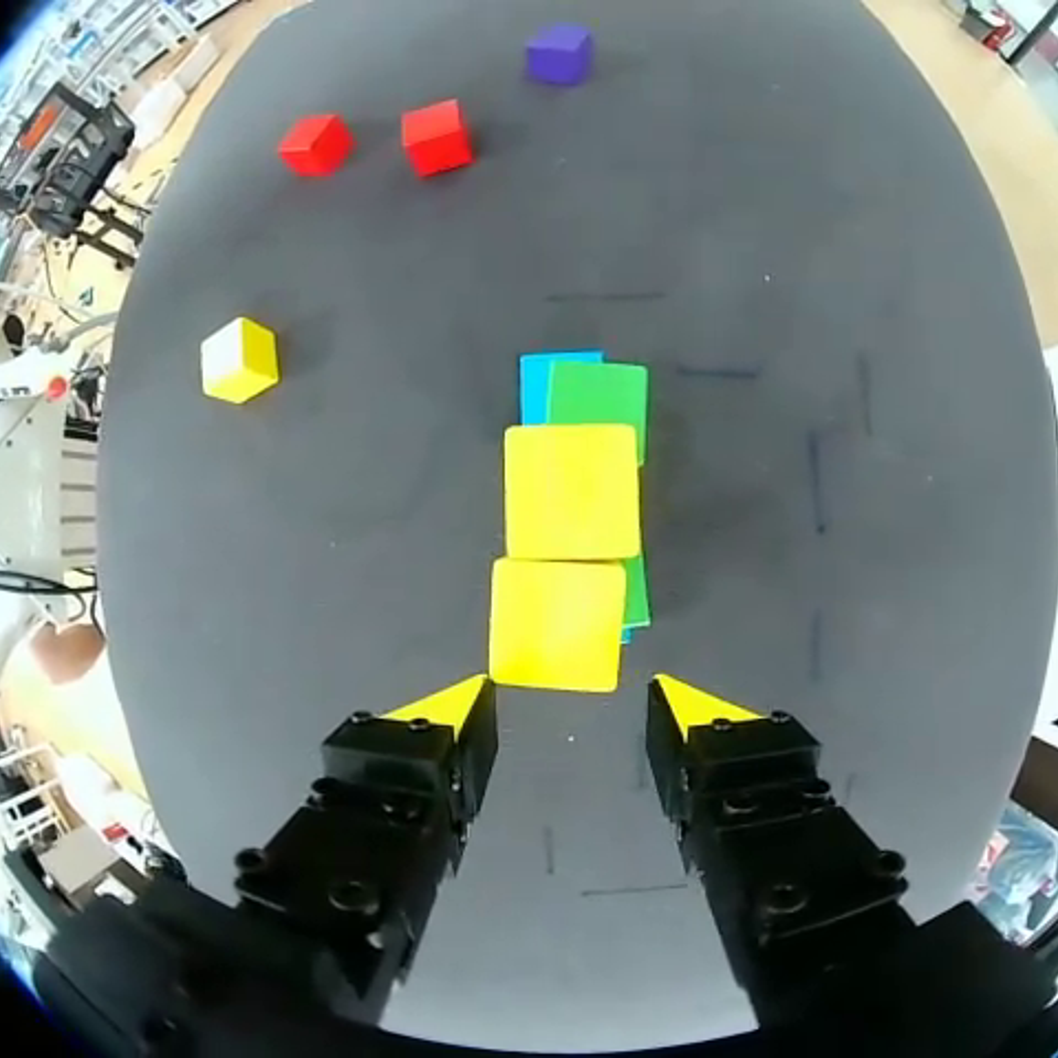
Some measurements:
<question>Width across the yellow cube at (556, 611), please. (in inches)</question>
<answer>~1.1 inches.</answer>
<question>Please tell me whether the yellow cube at (556, 611) or the red cube at (433, 131) is farther from the camera.</question>
<answer>The red cube.</answer>
<question>I'd like the distance from the camera to the green cube at (589, 395). (in inches)</question>
<answer>~5.2 inches.</answer>
<question>What's the spatial distance between the yellow cube at (556, 611) and the red cube at (433, 131), in inches?</question>
<answer>~9.1 inches.</answer>
